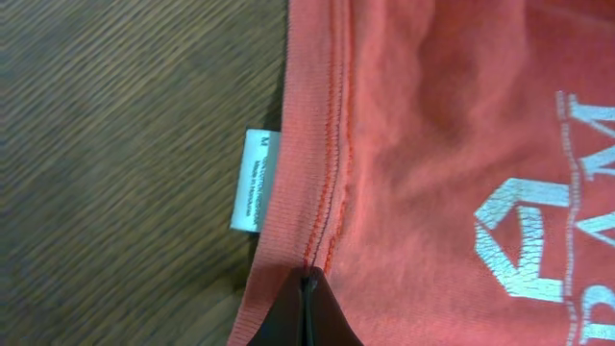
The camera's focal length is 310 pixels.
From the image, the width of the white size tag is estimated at 1.2 cm.
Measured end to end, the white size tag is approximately 3.7 cm.
